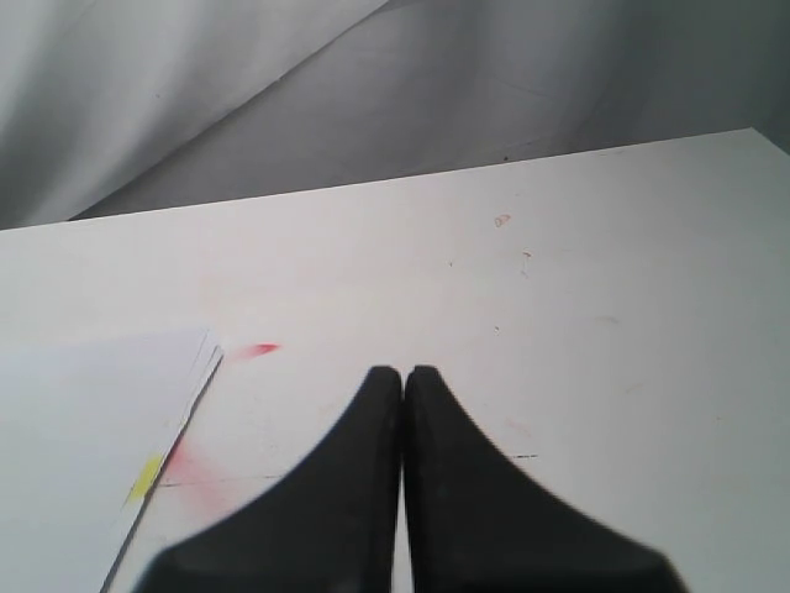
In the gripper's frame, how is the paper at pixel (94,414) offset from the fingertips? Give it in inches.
left 8.0, down 6.5, forward 10.2
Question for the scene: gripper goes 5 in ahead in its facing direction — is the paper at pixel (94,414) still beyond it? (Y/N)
Y
